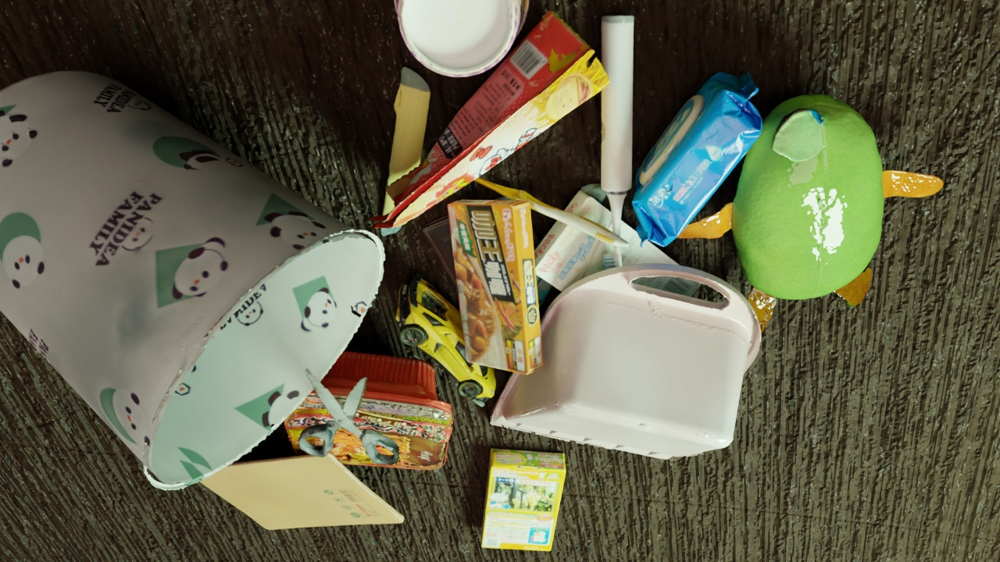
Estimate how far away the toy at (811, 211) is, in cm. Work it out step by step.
Opposite edges: (874, 132), (749, 300)
True size across the view ≈ 18.1 cm
Apparent size = √((874 - 749)² + (300 - 132)²) = 209 px
Focal length ≈ 720 px
Distance = focal length · true size / apparent size = 720 · 18.1 / 209 = 62.4 cm
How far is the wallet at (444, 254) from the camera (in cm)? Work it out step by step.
Opposite edges: (422, 230), (541, 305)
True size across the view ≈ 13.6 cm
Apparent size = √((541 - 422)² + (305 - 230)²) = 141 px
Distance = focal length · true size / apparent size = 720 · 13.6 / 141 = 69.4 cm
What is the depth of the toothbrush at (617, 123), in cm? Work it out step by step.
Opposite edges: (617, 15), (617, 232)
True size across the view ≈ 18.3 cm
Apparent size = 232 - 15 = 217 px
Distance = focal length · true size / apparent size = 720 · 18.3 / 217 = 60.7 cm
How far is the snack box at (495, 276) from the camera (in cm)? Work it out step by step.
Opposite edges: (488, 199), (505, 370)
True size across the view ≈ 15.4 cm
Apparent size = √((505 - 488)² + (370 - 199)²) = 172 px
Distance = focal length · true size / apparent size = 720 · 15.4 / 172 = 64.5 cm
